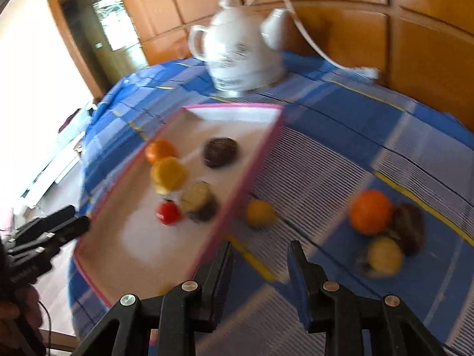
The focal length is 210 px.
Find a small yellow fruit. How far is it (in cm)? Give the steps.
Pixel: (261, 213)
Edges: (245, 212), (276, 215)
Size in pixels = √((276 - 245)² + (215 - 212)²) = 31 px
Actual size ≈ 2.8 cm
Depth = focal length × actual size / size in pixels = 210 × 2.8 / 31 = 19.0 cm
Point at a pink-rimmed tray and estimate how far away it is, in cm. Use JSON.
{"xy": [254, 171], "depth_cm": 21.5}
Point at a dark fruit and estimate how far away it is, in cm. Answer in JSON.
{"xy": [409, 229], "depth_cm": 12.8}
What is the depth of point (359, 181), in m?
0.205
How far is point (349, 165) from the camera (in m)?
0.219
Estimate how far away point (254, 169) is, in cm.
21.3
